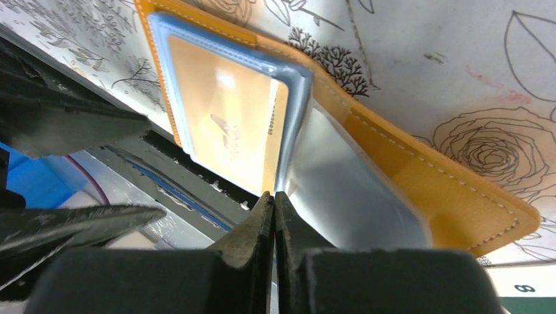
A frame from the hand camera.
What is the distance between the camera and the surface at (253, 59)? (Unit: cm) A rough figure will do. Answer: 10 cm
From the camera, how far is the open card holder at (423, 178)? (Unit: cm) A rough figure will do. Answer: 9 cm
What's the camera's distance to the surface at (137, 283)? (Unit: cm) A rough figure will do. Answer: 3 cm
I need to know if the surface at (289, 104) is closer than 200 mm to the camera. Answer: yes
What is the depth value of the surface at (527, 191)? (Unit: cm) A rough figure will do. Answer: 9 cm
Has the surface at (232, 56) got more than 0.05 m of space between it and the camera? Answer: yes
